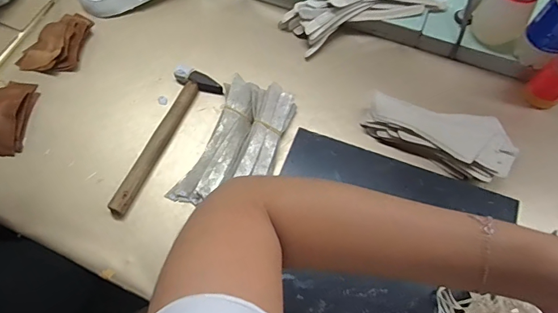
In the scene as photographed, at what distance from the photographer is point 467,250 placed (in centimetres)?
27.7

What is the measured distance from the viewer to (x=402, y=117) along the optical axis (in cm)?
58.1

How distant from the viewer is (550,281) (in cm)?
26.8

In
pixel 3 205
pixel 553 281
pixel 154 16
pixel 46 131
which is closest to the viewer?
pixel 553 281

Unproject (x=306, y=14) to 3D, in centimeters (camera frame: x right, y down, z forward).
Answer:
(4.1, -23.0, 66.0)

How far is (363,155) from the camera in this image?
57.2cm

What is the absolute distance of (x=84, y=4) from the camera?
69.3cm

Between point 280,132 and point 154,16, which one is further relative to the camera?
point 154,16

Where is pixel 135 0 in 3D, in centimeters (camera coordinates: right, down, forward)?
(-25.7, -27.9, 69.3)

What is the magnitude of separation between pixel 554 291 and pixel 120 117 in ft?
1.843

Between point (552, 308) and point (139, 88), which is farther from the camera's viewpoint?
point (139, 88)

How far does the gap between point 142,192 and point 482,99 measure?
537mm

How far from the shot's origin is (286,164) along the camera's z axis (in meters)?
0.566

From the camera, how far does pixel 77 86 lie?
0.628m

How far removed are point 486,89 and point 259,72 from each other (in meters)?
0.354

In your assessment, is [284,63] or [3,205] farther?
[284,63]

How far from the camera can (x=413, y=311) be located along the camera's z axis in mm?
491

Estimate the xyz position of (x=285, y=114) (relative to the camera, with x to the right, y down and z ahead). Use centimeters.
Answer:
(0.7, -6.2, 60.0)

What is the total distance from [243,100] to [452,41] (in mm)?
342

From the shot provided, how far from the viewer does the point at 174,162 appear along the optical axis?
0.578 meters

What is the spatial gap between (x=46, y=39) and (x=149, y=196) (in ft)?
1.155

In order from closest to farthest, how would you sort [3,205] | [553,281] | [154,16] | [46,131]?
1. [553,281]
2. [3,205]
3. [46,131]
4. [154,16]

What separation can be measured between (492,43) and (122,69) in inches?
23.83
